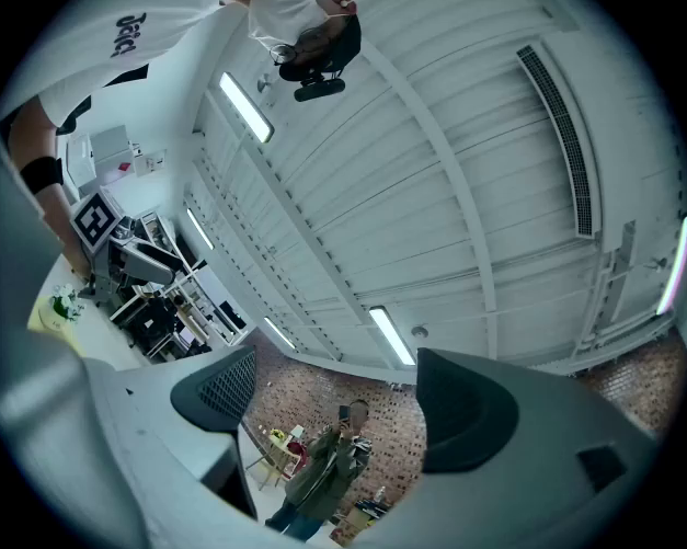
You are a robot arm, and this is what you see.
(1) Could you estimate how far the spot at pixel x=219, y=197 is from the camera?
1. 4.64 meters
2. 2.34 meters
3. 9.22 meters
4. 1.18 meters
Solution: 2
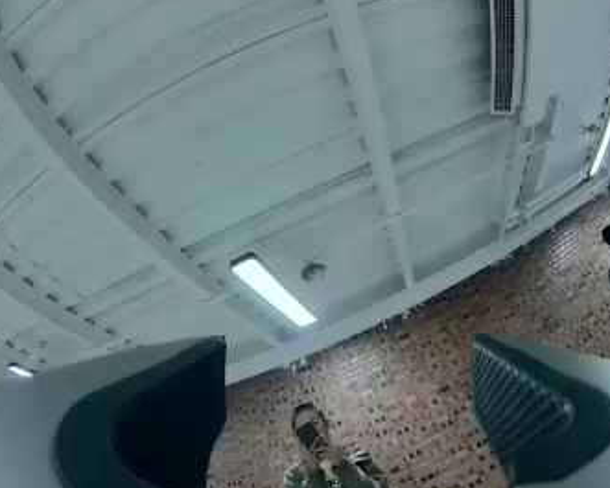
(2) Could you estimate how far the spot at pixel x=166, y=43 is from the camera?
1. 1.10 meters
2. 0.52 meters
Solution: 1
